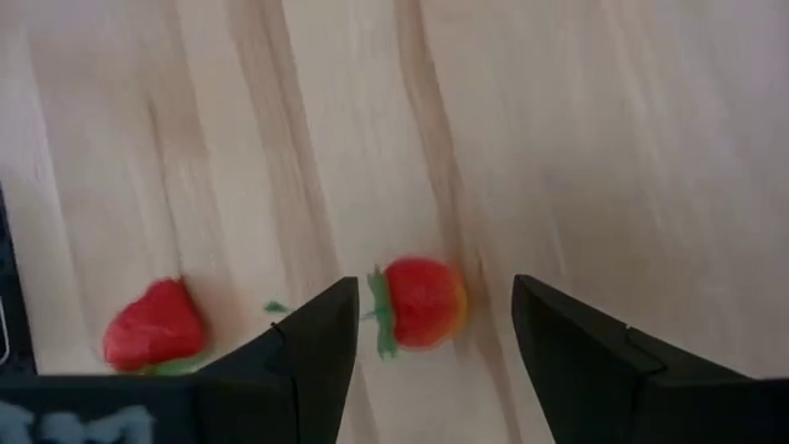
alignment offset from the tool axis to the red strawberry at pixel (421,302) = Left: 0.4 centimetres; down: 0.2 centimetres.
